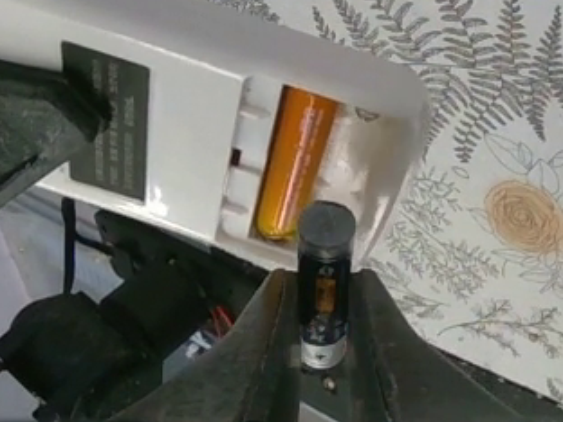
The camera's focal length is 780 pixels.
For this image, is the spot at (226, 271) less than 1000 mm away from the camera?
yes
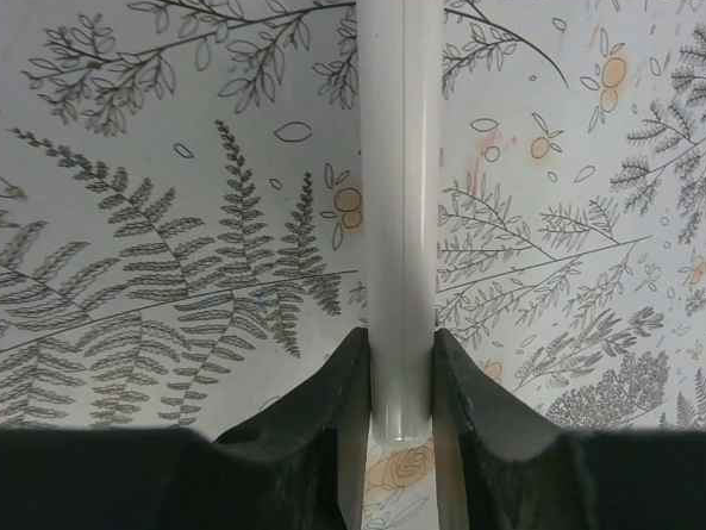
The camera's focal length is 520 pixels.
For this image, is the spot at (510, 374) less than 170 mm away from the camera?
no
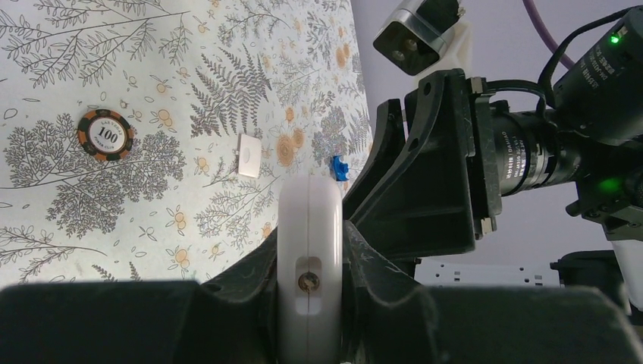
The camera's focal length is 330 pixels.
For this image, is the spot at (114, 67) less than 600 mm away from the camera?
yes
